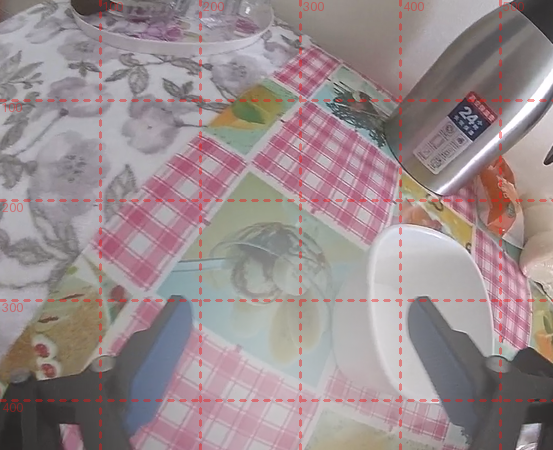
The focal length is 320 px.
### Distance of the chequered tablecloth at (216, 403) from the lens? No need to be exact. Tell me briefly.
That's 6 inches.

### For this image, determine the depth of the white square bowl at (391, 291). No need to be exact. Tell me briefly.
It's 9 inches away.

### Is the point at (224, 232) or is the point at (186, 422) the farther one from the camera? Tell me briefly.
Probably the point at (224, 232).

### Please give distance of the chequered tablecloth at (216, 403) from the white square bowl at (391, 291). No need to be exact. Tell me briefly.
That's roughly 6 inches.

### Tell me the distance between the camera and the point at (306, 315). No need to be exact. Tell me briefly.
Looks like 8 inches.

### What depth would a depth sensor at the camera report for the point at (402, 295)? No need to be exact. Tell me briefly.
9 inches.

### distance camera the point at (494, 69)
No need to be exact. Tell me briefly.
The depth is 8 inches.

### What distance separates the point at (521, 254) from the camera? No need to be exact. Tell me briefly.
Around 13 inches.

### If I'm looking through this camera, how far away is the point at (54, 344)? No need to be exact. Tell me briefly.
Estimated at 5 inches.

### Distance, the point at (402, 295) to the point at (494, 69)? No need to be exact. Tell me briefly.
Roughly 9 inches in a straight line.

